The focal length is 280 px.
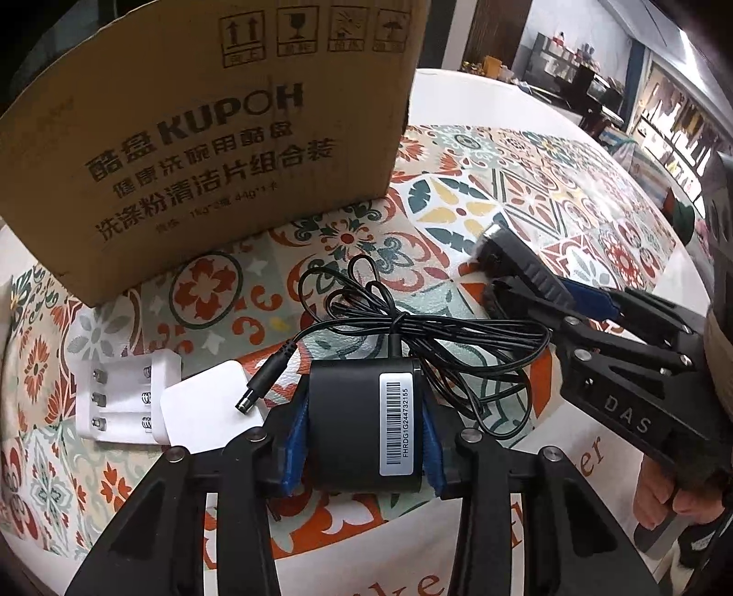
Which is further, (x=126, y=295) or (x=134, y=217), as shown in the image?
(x=126, y=295)

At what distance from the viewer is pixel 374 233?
171 mm

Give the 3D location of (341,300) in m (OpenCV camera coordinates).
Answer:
(-0.012, -0.006, 0.146)

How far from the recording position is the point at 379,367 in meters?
0.101

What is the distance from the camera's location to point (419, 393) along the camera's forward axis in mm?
97

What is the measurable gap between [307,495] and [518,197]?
270mm

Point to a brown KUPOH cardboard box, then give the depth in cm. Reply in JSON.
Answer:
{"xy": [201, 123], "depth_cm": 8.3}

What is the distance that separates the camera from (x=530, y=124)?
1.102 feet

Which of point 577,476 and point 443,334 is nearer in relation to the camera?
point 577,476

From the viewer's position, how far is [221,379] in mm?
100

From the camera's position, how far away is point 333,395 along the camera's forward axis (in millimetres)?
98

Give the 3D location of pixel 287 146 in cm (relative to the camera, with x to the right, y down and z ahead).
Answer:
(-3.7, -8.1, 11.6)

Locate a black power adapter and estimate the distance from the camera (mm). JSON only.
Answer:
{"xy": [361, 423], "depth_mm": 94}

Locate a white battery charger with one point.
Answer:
(123, 399)

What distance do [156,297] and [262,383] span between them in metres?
0.101

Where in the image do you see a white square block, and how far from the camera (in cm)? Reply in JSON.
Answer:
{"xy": [211, 404], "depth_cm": 9.5}

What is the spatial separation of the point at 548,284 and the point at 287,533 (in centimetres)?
18.0

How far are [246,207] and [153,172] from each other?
0.059m

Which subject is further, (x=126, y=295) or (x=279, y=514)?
(x=126, y=295)

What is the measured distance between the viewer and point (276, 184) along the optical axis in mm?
135

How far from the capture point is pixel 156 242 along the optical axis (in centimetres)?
12.2
